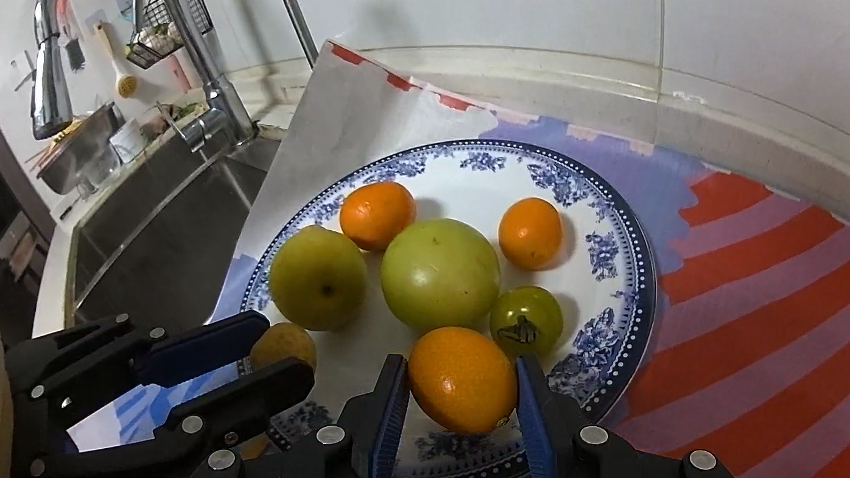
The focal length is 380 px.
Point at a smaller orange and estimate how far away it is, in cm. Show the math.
Position in the image: (531, 232)
Edges: (515, 264), (546, 202)
Apparent span = √((546 - 515)² + (264 - 202)²) = 69 px
Real span ≈ 3.3 cm
Distance from the camera = focal length × real span / apparent span = 380 × 3.3 / 69 = 18.2 cm
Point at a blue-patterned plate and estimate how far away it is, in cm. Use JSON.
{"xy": [602, 276], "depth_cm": 16.4}
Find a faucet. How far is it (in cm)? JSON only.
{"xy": [227, 114], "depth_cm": 40.5}
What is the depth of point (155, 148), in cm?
62.3
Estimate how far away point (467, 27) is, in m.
0.252
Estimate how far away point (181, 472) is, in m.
0.067
